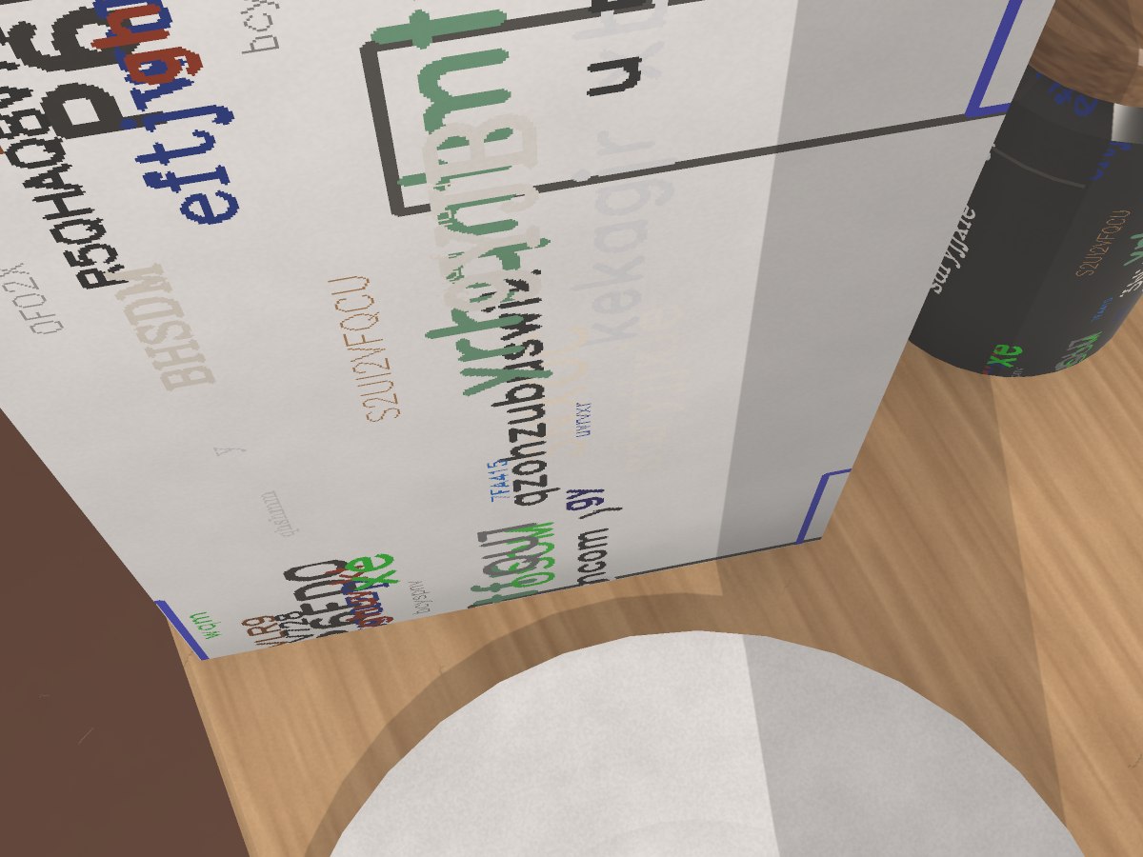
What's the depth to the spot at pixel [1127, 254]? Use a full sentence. The spot at pixel [1127, 254] has a depth from the camera of 312 mm.
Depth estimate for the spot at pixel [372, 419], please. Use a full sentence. From the lens, the spot at pixel [372, 419] is about 243 mm away.
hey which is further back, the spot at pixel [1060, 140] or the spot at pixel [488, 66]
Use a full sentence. Given the spot at pixel [1060, 140] and the spot at pixel [488, 66], the farther one from the lens is the spot at pixel [1060, 140].
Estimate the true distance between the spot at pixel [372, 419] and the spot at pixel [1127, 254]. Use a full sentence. The distance separating the spot at pixel [372, 419] and the spot at pixel [1127, 254] is roughly 174 mm.
